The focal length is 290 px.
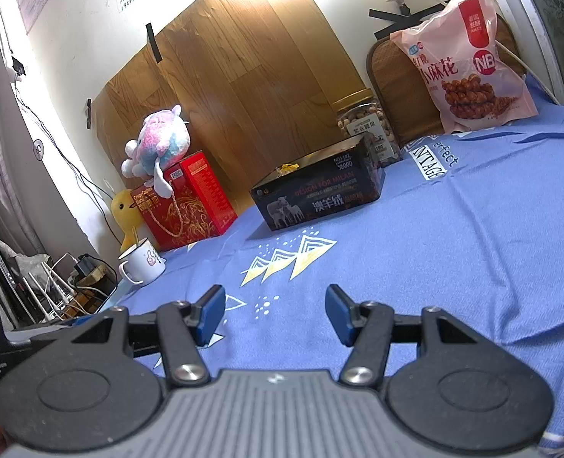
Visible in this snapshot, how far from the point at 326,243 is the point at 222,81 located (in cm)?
47.4

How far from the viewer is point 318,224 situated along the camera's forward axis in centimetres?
42.3

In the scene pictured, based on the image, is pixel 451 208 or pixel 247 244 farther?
pixel 247 244

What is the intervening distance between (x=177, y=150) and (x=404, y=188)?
0.491m

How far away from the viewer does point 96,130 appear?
74.2 centimetres

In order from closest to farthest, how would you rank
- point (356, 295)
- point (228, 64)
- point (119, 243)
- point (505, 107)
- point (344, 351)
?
point (344, 351), point (356, 295), point (505, 107), point (228, 64), point (119, 243)

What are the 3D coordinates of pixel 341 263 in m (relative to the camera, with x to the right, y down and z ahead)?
(0.065, 0.038, 0.310)

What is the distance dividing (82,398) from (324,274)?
0.926ft

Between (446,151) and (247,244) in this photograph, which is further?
(247,244)

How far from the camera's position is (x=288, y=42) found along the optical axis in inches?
20.43

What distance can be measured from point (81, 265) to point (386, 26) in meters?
1.090

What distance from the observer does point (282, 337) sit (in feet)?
0.831

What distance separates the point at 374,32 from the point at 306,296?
0.547m

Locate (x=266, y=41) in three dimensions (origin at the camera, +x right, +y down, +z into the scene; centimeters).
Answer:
(-3.1, -40.9, 52.3)

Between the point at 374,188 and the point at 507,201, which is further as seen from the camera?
the point at 374,188

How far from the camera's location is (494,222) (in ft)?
0.703

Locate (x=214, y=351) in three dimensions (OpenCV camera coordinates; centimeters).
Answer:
(-7.2, 13.2, 28.0)

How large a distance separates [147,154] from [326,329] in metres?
0.544

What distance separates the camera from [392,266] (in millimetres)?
258

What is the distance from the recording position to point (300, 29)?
50.0 centimetres

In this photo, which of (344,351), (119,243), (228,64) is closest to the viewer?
(344,351)

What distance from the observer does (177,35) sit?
548 mm

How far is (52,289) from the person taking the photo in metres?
0.713
